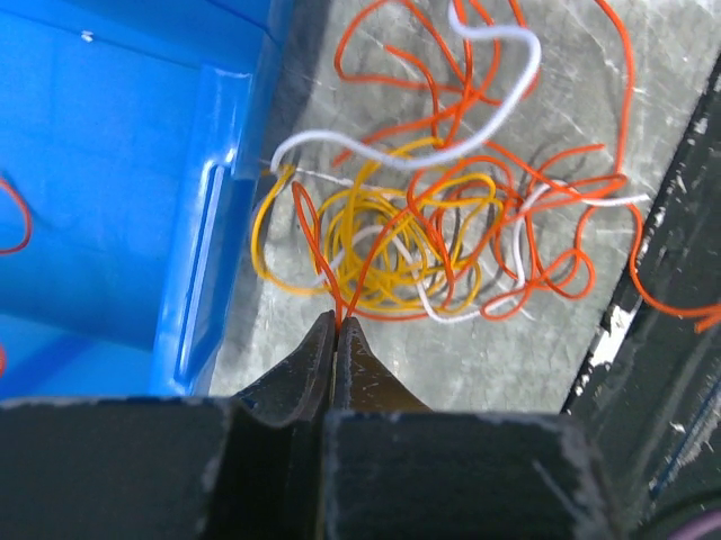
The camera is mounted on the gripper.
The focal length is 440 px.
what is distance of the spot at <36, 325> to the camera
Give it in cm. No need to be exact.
20
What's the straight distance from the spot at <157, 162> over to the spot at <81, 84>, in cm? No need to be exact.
4
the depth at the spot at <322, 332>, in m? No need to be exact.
0.12
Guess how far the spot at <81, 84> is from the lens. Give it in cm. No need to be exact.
17
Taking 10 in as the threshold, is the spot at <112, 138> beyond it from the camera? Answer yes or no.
no
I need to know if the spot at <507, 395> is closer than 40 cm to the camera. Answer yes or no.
yes
